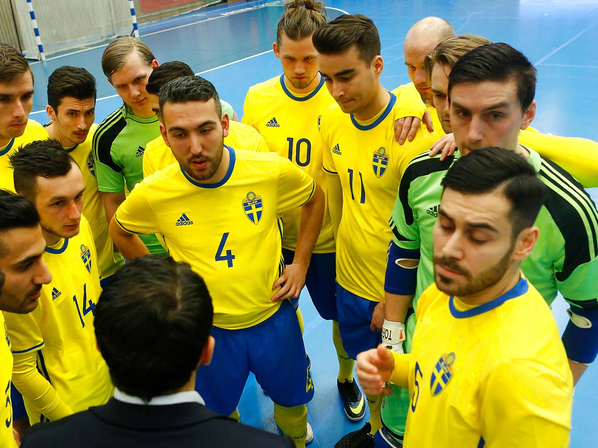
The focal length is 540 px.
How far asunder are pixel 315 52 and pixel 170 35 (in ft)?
61.5

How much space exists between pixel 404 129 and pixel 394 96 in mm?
429

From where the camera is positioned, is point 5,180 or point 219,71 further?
point 219,71

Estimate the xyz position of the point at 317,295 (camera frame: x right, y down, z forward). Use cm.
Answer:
(15, 58, 443)

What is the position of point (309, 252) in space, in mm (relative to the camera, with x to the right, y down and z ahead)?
(67, 197, 3747)

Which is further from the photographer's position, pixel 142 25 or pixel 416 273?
pixel 142 25

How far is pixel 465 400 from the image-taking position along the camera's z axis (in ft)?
6.40

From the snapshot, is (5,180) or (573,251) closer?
(573,251)

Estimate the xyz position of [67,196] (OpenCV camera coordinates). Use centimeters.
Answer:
(-134, -16, 305)

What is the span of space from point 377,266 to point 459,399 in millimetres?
1662

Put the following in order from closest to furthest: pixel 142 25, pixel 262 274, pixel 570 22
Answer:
pixel 262 274
pixel 570 22
pixel 142 25

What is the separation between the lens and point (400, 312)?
3.16m

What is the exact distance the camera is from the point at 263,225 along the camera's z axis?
3.28 m

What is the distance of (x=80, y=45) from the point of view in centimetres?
2084

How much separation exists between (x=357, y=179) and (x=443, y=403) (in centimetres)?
178

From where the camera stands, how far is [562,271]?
250 cm

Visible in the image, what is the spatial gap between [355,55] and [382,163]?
0.67m

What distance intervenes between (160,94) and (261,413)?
2.71 meters

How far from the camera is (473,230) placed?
200 centimetres

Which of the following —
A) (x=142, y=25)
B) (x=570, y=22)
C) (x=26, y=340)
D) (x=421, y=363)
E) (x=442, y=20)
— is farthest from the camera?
(x=142, y=25)

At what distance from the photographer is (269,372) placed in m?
3.35

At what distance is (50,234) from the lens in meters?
2.98

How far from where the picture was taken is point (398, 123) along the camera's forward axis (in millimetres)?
3335
